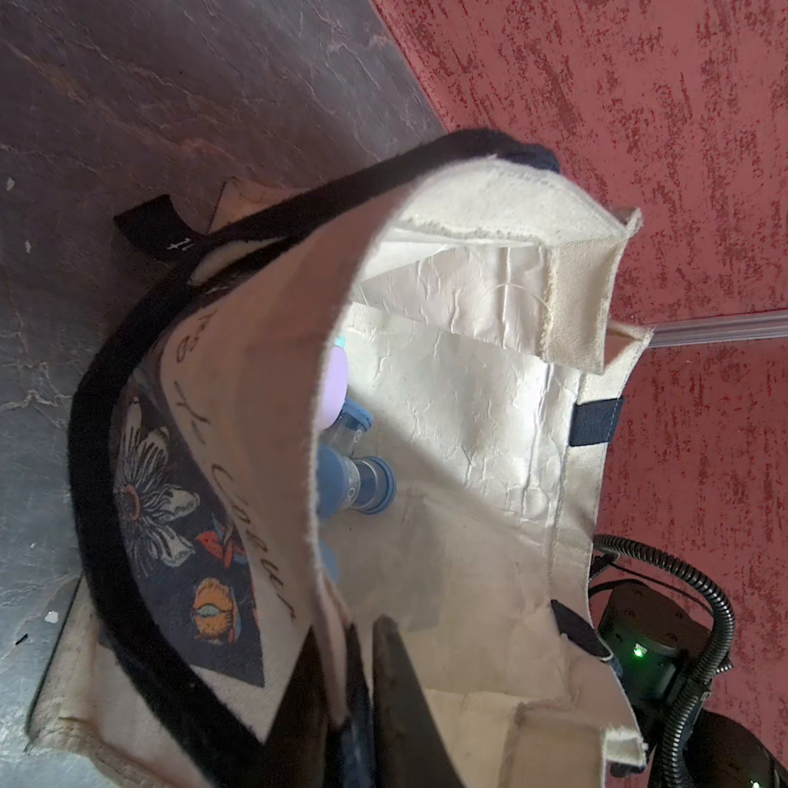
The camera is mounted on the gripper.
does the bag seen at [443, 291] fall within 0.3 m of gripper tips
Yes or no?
yes
